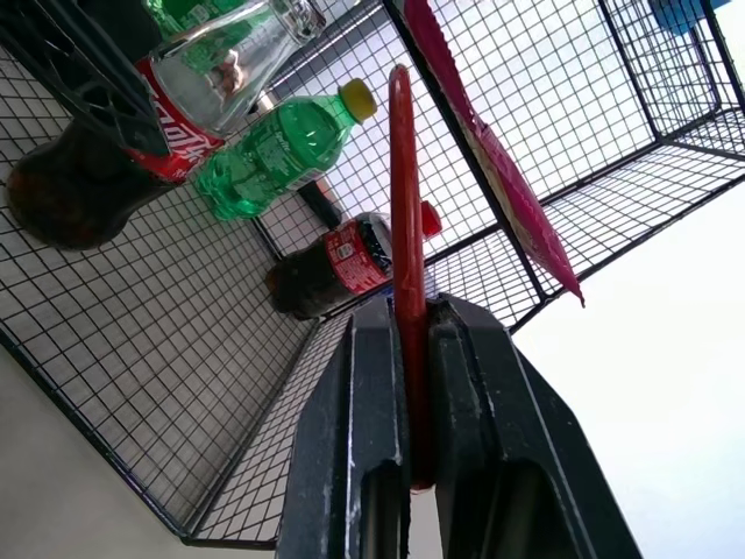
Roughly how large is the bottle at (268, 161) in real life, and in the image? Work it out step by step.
Real size: about 15.3 cm
Edge pixels: (211, 201), (371, 92)
Size in pixels = sqrt((371 - 211)^2 + (201 - 92)^2) = 194 px
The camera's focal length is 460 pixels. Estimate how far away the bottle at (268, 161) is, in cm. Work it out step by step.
Depth = focal length * real size / size in pixels = 460 * 15.3 / 194 = 36.3 cm
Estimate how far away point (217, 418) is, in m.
0.284
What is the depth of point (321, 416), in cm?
6.5
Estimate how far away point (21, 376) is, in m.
0.194
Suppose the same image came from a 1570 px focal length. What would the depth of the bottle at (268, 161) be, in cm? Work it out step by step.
Depth = focal length * real size / size in pixels = 1570 * 15.3 / 194 = 123.8 cm
